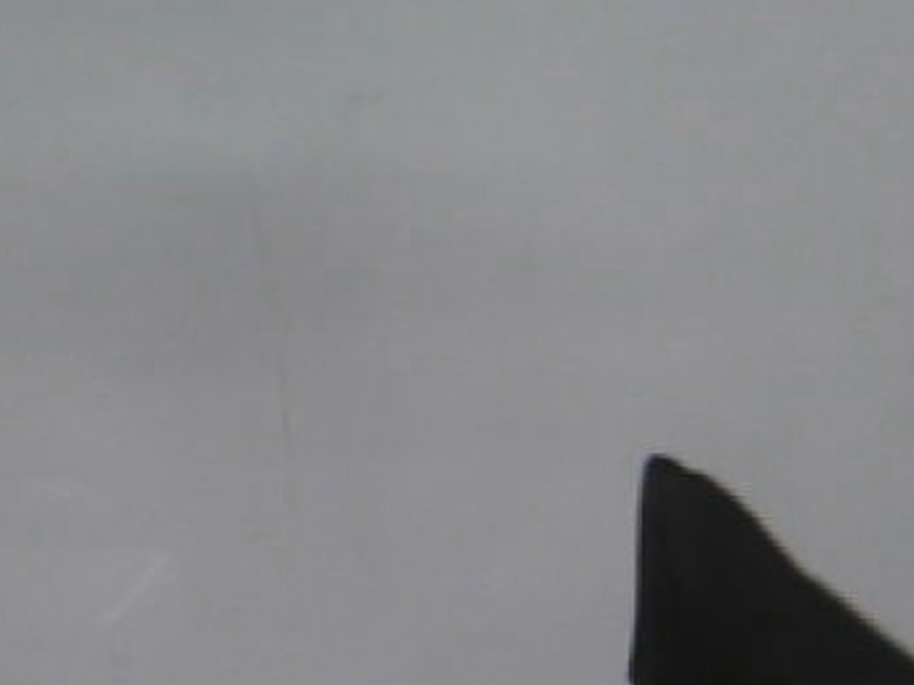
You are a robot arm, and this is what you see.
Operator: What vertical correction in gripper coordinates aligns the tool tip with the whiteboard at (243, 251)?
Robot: Down 0.050 metres.
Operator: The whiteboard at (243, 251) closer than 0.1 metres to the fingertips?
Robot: Nope.
